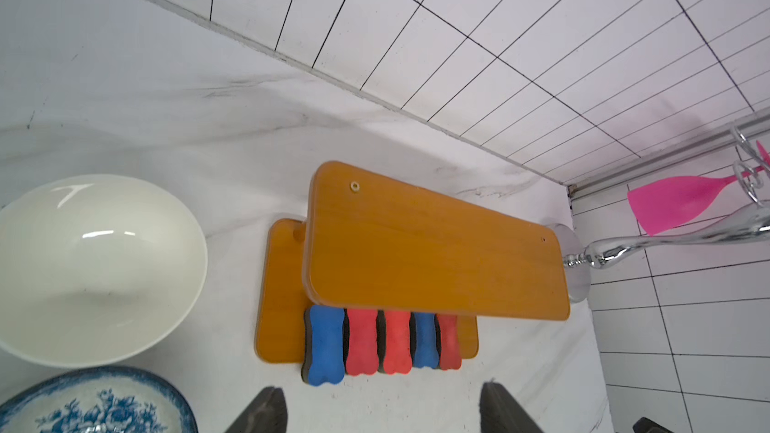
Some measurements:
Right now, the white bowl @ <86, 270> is 10.6 in from the gripper tips.
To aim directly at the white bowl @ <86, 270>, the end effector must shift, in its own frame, down.
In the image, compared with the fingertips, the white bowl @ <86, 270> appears higher.
